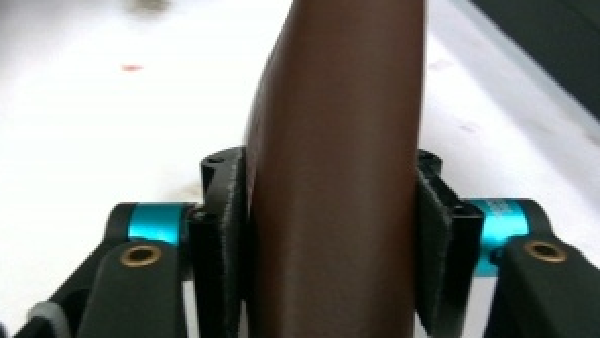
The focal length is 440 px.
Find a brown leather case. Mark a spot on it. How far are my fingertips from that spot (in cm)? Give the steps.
Where the fingertips would meet: pixel (317, 233), depth ≈ 11.2 cm
Brown leather case: pixel (332, 141), depth ≈ 8.9 cm
Ahead = object depth - fingertip depth = 8.9 - 11.2 = -2.3 cm
Right of the fingertips ≈ 0.1 cm
Down from the fingertips ≈ -2.0 cm
Distance = √(ahead² + right² + down²) = √((-2.3)² + 0.1² + (-2.0)²) = 3.0 cm
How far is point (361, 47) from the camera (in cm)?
9.3
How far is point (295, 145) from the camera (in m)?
0.092
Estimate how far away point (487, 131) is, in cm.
16.3
